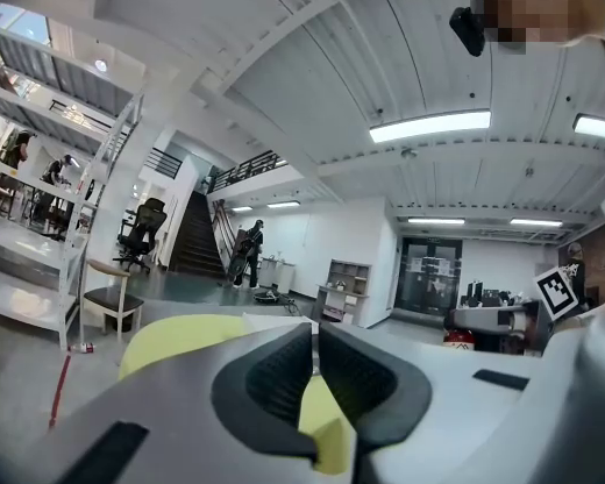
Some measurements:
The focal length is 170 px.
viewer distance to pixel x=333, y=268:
3.76 m
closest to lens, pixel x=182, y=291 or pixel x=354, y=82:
Pixel x=354, y=82
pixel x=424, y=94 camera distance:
1.22 m
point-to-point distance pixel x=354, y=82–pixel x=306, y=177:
1.89 m
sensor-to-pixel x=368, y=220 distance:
3.58 m
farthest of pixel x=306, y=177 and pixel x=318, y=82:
Pixel x=306, y=177
